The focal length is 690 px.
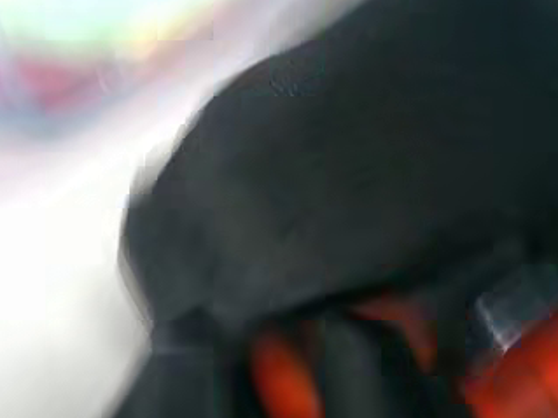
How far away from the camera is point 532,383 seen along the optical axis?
0.151 meters

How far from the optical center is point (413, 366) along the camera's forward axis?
8.2cm

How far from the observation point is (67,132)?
276mm

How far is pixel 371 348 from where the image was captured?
3.27 inches

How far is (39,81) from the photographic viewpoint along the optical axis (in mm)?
305

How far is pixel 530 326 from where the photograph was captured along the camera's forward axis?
16.0 centimetres

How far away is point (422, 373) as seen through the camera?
82 mm

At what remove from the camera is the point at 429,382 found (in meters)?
0.080
